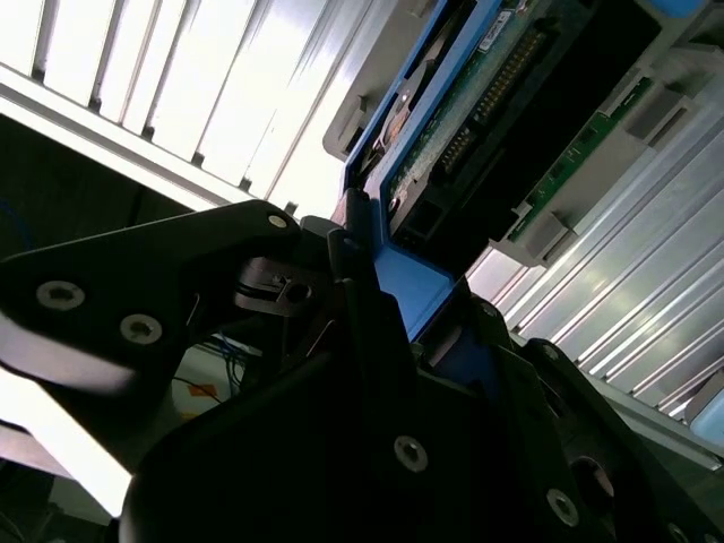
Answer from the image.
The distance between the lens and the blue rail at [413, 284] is 13.0 centimeters.
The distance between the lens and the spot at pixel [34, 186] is 121.8 centimeters.
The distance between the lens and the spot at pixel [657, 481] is 9.0 centimeters.
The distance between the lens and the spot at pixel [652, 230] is 36.5 centimeters.
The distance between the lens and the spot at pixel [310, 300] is 11.3 centimeters.
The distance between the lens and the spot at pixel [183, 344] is 7.4 centimeters.
